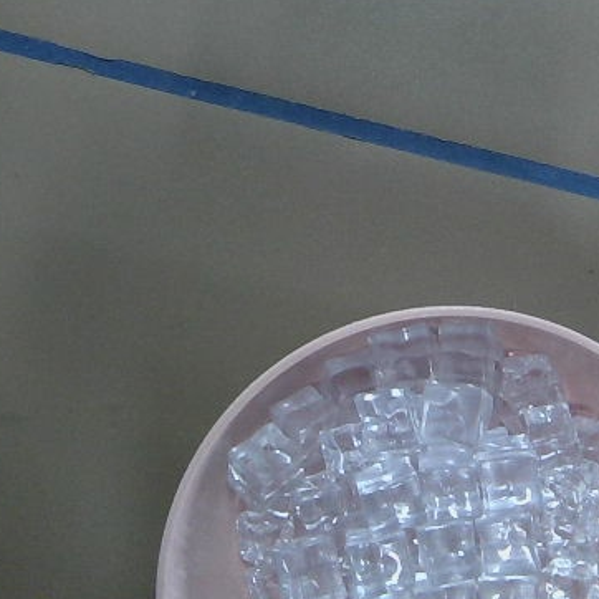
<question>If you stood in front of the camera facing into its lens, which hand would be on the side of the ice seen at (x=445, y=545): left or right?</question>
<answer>Left</answer>
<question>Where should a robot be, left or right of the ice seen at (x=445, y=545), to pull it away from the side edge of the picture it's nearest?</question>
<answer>Left</answer>
